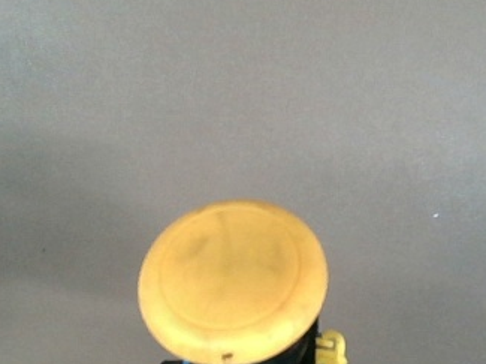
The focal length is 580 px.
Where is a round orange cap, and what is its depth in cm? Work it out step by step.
Pixel: (234, 283)
Opposite edges: (139, 284), (326, 284)
Size in the image = 326 - 139 = 187 px
Actual size: about 3.8 cm
Distance from the camera = focal length * actual size / size in the image = 580 * 3.8 / 187 = 11.8 cm
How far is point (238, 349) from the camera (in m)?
0.11
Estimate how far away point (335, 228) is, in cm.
30.2
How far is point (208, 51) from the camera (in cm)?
28.0
